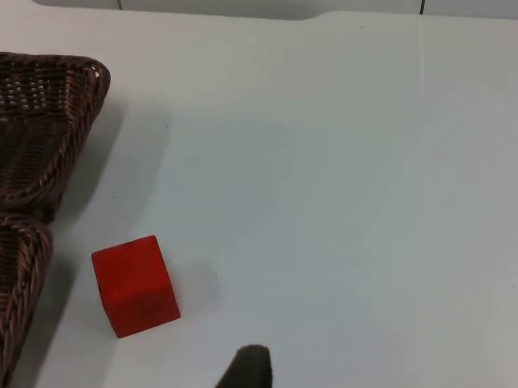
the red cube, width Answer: Roughly 4.8 cm.
